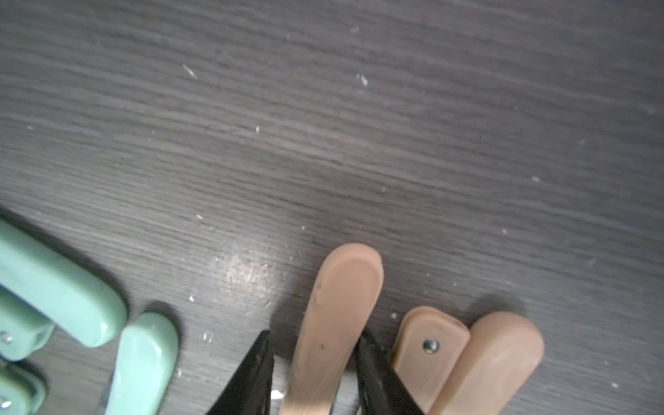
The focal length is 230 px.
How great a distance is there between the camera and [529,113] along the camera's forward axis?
0.248 ft

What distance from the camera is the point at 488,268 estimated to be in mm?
85

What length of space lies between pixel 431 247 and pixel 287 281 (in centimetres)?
5.6

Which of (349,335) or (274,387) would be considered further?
(274,387)

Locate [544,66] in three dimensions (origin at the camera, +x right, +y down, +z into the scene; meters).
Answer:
(0.070, -0.042, 0.073)

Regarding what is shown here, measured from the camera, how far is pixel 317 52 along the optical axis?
0.077m

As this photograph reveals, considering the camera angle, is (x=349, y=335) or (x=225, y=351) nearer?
(x=349, y=335)

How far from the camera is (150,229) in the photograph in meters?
0.093

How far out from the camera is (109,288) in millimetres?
97

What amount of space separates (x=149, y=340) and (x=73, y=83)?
0.095 m

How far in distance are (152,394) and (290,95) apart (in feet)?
0.413

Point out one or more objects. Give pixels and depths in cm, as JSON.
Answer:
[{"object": "tabletop peach knife", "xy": [340, 294], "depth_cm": 7.7}]

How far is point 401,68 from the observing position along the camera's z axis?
7.6 cm

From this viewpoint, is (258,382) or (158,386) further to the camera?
(158,386)

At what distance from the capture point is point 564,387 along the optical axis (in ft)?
0.299

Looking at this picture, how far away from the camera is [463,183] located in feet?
0.266

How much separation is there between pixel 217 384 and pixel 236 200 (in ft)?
0.257

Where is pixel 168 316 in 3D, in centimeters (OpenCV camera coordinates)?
(-6.5, 4.3, 10.0)
